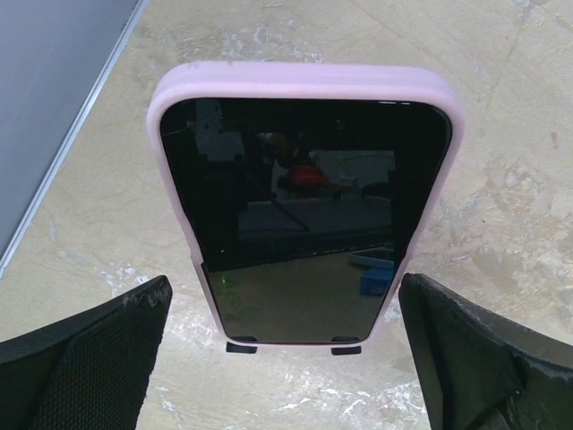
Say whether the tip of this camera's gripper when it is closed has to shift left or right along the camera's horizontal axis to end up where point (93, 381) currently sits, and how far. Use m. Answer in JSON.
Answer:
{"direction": "left", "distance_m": 0.051}

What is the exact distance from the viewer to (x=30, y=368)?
78 mm

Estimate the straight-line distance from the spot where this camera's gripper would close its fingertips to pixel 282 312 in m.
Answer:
0.02

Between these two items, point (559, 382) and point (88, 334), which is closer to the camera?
point (559, 382)

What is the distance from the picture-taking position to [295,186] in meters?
0.10

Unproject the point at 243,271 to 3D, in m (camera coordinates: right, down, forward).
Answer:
(-0.015, 0.020, 0.136)

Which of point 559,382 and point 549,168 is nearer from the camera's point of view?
point 559,382

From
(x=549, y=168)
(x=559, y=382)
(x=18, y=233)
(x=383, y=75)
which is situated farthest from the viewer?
(x=18, y=233)

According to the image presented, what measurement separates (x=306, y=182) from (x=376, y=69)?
32 millimetres

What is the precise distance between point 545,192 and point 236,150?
24.5 centimetres

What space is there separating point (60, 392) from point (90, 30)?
0.801ft

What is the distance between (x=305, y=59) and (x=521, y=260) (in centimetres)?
20.0

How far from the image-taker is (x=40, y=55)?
24.3 centimetres

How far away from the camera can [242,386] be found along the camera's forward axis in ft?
0.87

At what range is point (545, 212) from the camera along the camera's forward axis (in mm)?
250

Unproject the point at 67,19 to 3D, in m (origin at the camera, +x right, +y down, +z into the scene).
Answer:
(-0.133, -0.119, 0.244)

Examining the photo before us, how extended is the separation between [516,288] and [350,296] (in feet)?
0.56

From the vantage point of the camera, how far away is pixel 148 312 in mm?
130

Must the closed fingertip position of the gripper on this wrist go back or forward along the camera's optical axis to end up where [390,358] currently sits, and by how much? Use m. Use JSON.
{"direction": "forward", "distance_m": 0.112}

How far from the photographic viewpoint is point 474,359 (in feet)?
0.31

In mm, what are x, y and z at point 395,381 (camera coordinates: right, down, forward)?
(75, 115, 260)

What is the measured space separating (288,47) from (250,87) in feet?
0.64

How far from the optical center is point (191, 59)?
260 mm

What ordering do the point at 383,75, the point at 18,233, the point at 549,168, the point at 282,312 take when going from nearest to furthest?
the point at 383,75
the point at 282,312
the point at 549,168
the point at 18,233

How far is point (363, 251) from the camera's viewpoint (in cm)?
12.4

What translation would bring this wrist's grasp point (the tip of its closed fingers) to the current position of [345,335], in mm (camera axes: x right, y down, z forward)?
(26, 31, 33)

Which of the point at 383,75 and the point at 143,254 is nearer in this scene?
the point at 383,75
